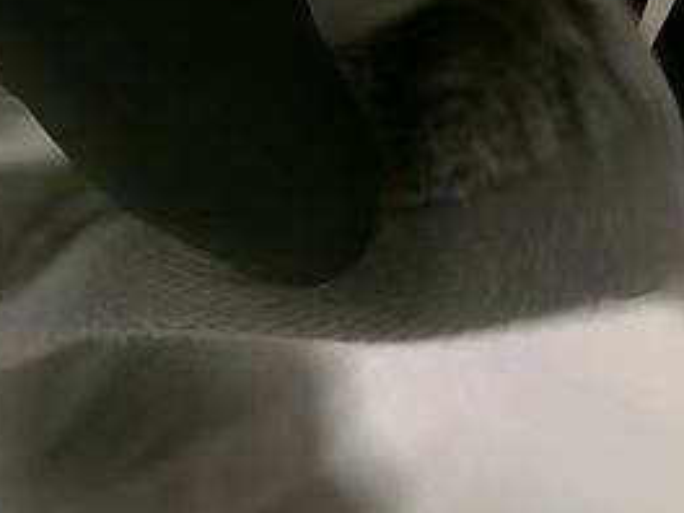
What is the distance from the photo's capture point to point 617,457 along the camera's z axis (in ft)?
1.232

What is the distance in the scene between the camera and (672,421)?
42.2 cm

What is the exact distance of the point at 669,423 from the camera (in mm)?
418

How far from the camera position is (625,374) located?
44.4 centimetres
